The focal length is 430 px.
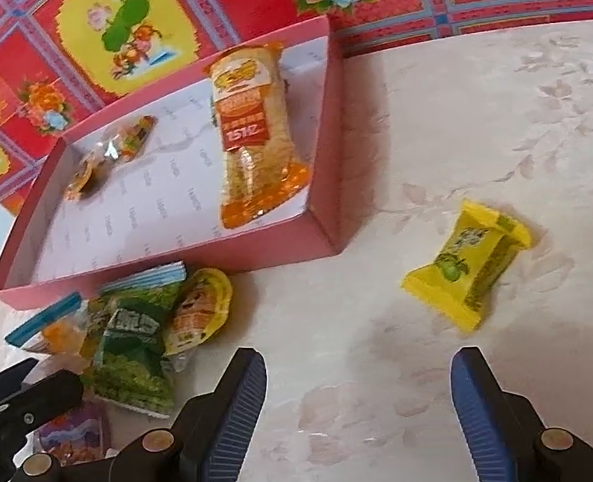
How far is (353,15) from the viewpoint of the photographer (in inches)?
10.05

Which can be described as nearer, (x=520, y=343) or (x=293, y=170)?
(x=520, y=343)

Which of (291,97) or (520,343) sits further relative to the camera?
(291,97)

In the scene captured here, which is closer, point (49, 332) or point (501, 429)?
point (501, 429)

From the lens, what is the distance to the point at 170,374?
0.614 ft

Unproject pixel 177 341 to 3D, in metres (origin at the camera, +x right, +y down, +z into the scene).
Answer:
(-0.054, 0.044, 0.182)

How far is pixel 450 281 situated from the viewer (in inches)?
5.63

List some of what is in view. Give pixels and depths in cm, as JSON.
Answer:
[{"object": "yellow candy", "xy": [464, 267], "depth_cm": 14.2}]

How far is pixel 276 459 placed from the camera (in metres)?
0.15

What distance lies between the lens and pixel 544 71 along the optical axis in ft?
0.63

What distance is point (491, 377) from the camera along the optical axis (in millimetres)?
91

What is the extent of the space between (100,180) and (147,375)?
0.21 m

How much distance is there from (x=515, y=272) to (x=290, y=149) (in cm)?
12.4

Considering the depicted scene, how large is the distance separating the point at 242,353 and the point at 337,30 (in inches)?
9.23

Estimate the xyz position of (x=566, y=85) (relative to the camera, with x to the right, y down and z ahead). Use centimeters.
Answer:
(13.6, -8.2, 18.0)

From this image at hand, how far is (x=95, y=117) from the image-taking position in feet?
1.14

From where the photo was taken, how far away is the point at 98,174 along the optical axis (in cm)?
33.0

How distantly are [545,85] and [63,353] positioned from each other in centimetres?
29.5
